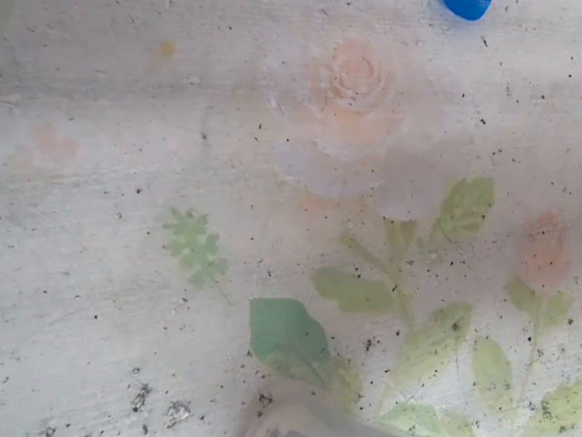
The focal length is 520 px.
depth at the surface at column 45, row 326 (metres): 0.245
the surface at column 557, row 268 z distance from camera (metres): 0.300
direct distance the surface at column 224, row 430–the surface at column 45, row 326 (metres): 0.083
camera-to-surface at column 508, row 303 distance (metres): 0.291
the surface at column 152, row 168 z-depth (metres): 0.256
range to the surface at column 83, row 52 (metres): 0.253
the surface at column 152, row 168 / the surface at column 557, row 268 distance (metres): 0.234
